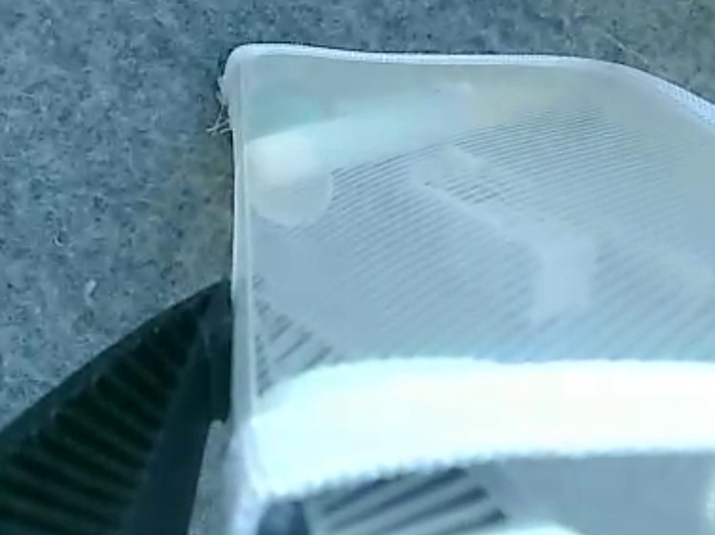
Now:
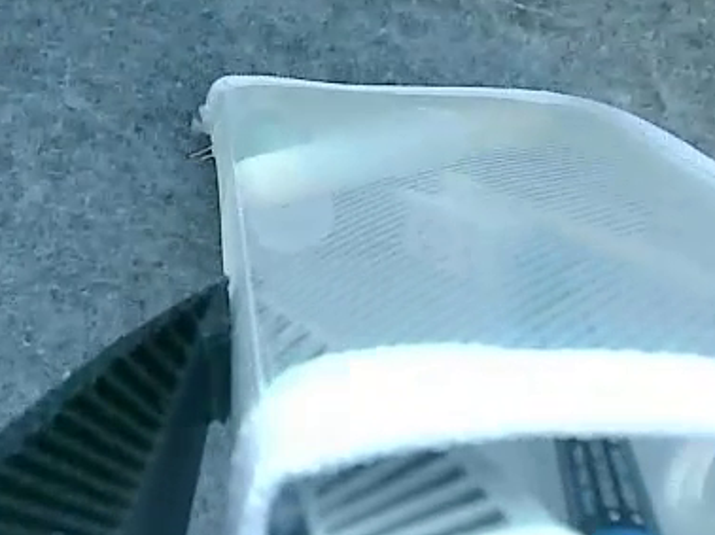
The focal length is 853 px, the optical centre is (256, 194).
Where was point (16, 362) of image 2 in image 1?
[42, 257]
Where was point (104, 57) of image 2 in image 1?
out of view
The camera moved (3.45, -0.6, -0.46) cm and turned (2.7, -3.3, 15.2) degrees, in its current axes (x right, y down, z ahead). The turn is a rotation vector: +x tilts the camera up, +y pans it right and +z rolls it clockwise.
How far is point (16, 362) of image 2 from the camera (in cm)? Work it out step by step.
Match in image 1: (42, 257)
Lens distortion: small
Corrected for the turn = (42, 257) rotated by (-2.7, 3.3, -15.2) degrees = (121, 343)
Disparity in x = 121 - 16 = 105 px
Pixels from centre = 121 - 256 = -135 px
Depth = (focal length * move right - pixels from centre * move ahead) / disparity = (853 * 3.45 - (-135) * (-0.46)) / 105 = (2942.85 - 62.1) / 105 = 2880.75 / 105 = 27.4 cm
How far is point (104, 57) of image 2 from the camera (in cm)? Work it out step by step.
Match in image 1: out of view, so can't triangulate
Depth ≈ 29.2 cm
